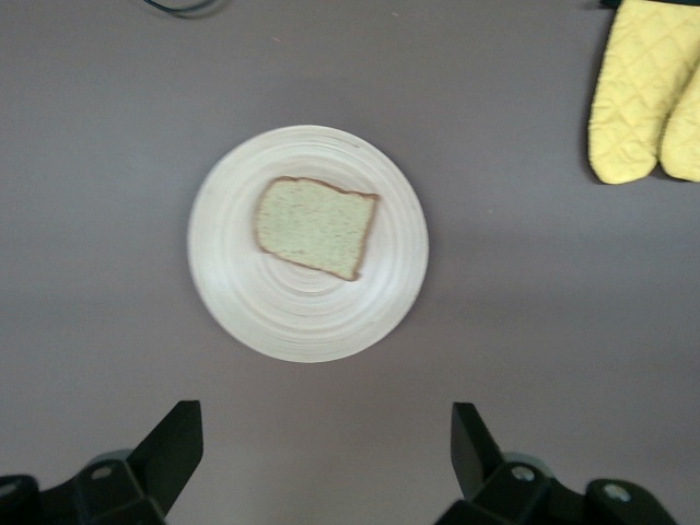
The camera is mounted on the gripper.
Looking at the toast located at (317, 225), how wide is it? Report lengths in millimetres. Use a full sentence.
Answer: Measured across, the toast located at (317, 225) comes to 151mm.
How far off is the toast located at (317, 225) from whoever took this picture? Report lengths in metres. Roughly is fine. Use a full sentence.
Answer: The estimated depth of the toast located at (317, 225) from the camera is 0.54m.
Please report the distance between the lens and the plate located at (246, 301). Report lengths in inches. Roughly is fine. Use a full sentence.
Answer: Along the camera's viewing axis, the plate located at (246, 301) is 22in out.
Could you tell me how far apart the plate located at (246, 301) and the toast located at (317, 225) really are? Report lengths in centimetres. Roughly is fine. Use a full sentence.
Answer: Measured point to point, the plate located at (246, 301) and the toast located at (317, 225) are 14cm apart.
